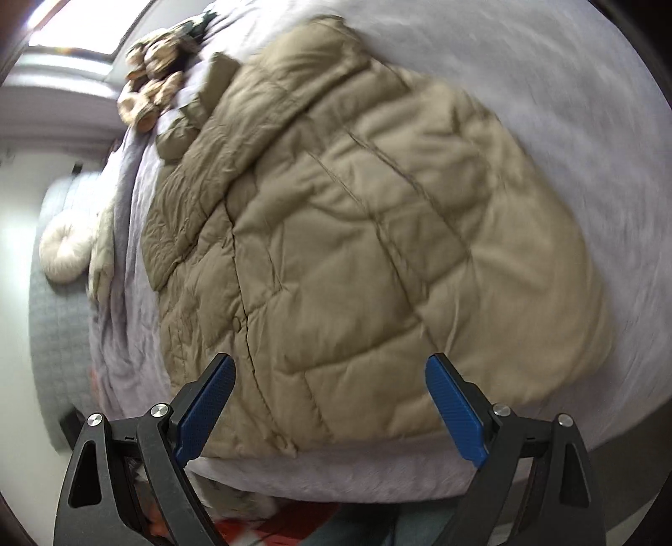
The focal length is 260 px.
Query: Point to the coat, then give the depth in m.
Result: [357, 251], 0.170 m
